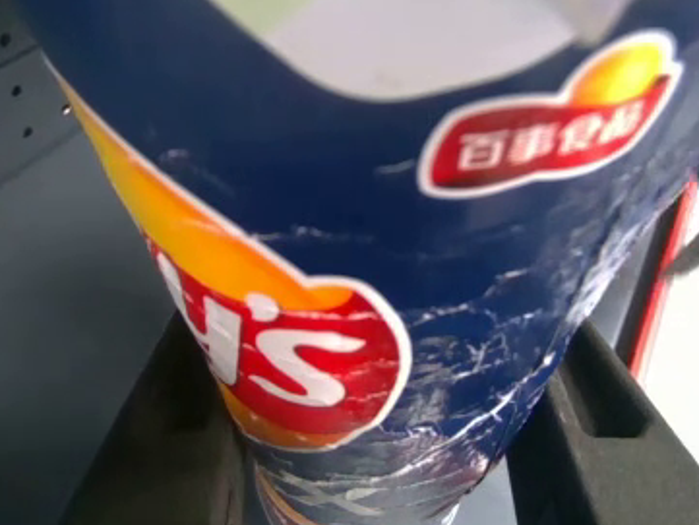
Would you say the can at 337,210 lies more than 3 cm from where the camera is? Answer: Yes
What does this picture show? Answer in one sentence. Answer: A close-up of a creased dark blue Lay's snack container with red and yellow logos, with dark gripper parts on either side of it.
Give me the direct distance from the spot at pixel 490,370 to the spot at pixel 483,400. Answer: 0.6 cm
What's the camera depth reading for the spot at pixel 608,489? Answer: 7.4 cm
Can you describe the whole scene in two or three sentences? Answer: A dark blue snack package with a partly visible Lay's logo fills most of the view, and its surface is wrinkled and scuffed. A smaller red and yellow logo with white Chinese characters sits near its top right. Dark gripper parts flank it at the bottom, with a grey surface on the left and a red-edged white area on the right.
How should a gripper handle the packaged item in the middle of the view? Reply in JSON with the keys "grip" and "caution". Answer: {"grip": "hold it gently around the sides with even pressure", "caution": "avoid squeezing hard, since the surface is already creased and could be crushed"}
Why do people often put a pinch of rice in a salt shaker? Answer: The rice absorbs moisture and helps keep the salt from clumping.
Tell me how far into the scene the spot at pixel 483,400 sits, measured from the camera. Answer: 7.0 cm
